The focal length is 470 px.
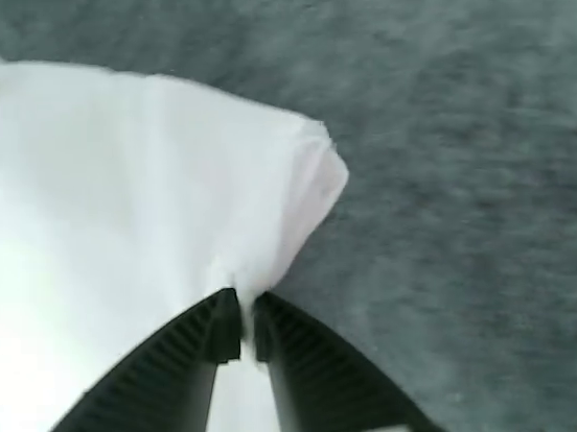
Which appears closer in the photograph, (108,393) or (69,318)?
(108,393)

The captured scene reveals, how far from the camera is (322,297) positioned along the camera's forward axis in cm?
16.5

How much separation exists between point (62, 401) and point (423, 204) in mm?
146

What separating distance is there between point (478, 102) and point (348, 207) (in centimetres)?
5.2

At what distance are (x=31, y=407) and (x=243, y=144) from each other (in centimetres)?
12.3

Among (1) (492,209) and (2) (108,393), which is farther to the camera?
(1) (492,209)

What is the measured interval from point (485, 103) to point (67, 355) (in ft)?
0.539

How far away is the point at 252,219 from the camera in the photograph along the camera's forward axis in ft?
0.493

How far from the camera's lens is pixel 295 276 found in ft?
0.540

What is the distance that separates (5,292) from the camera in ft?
0.536

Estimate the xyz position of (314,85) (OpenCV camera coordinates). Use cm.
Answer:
(0.8, -4.3, 15.6)

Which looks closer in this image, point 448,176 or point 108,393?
point 108,393

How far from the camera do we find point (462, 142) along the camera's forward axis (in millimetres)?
154

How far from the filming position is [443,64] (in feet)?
0.498

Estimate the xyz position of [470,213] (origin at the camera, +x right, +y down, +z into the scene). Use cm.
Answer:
(5.9, -0.1, 15.7)

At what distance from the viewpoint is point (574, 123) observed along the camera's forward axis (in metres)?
0.151

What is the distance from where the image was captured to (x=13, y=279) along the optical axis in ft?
0.533
